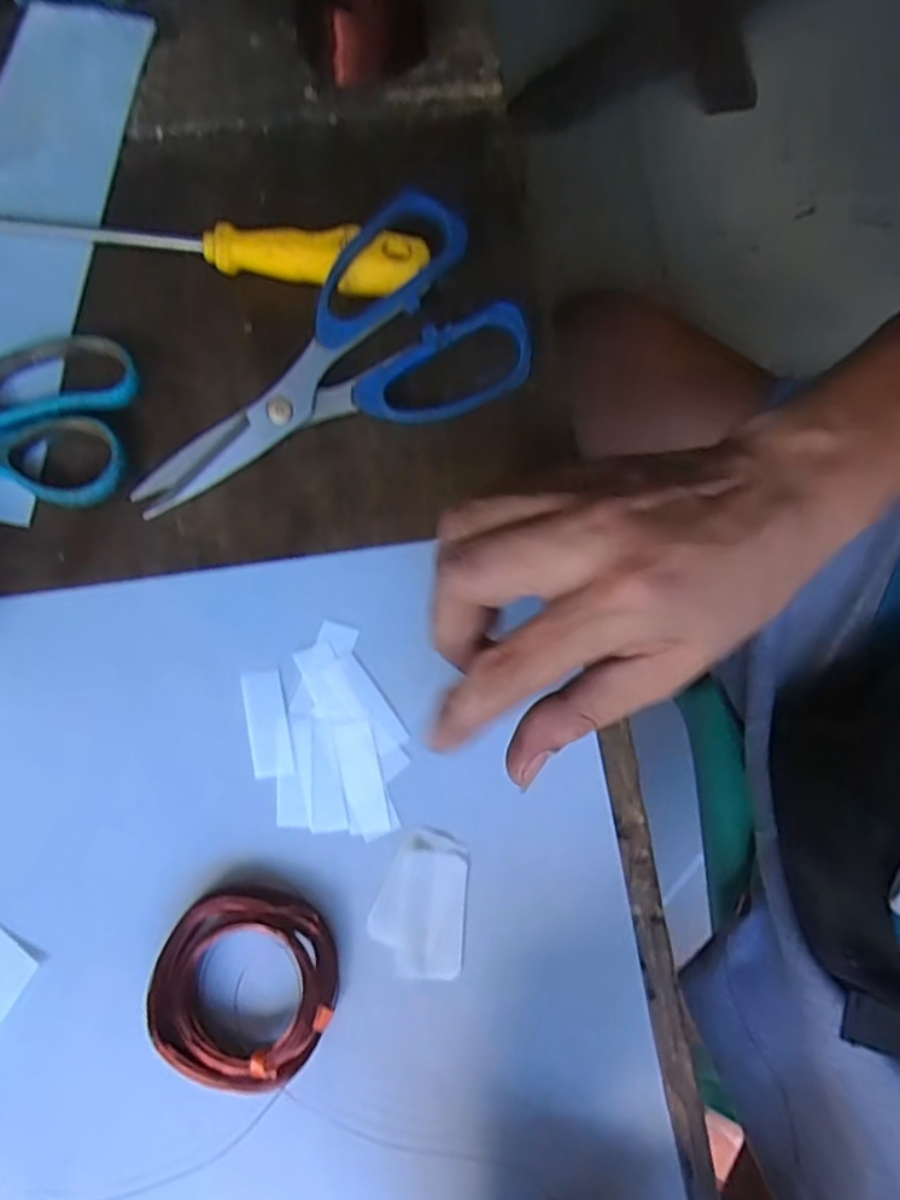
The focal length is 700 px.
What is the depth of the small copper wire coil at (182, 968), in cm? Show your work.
Edge pixels: (242, 883), (242, 1093)
Physical size ≈ 7.5 cm
Size in the image = 1093 − 883 = 210 px
Depth = focal length × physical size / size in the image = 700 × 7.5 / 210 = 25.0 cm
